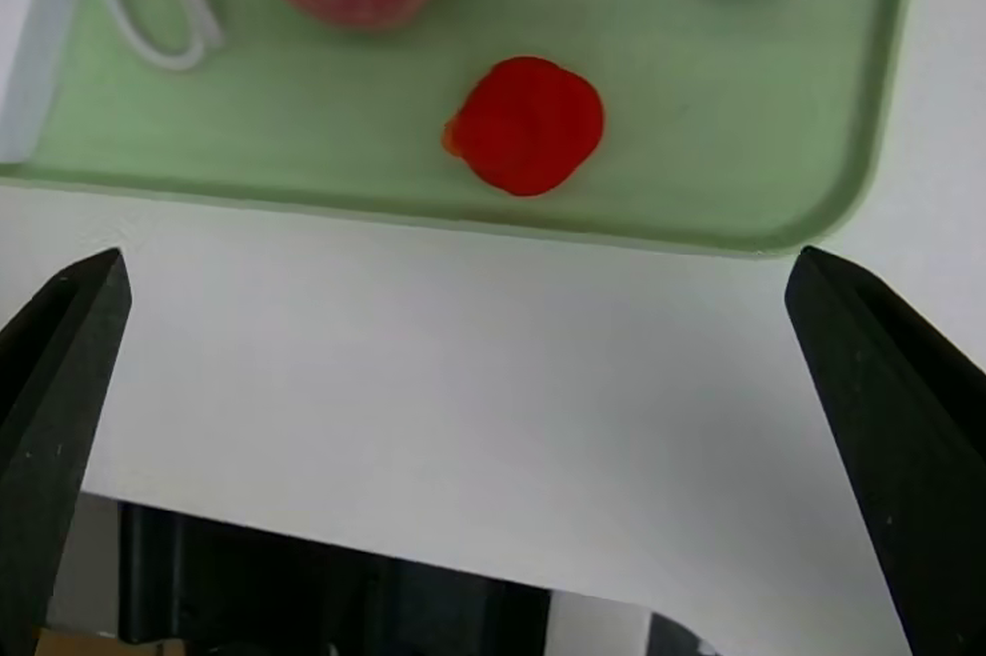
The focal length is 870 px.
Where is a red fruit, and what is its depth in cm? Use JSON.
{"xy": [526, 126], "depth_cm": 28.7}
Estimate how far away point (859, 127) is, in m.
0.285
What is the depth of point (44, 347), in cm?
10.3
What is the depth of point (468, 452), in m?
0.339
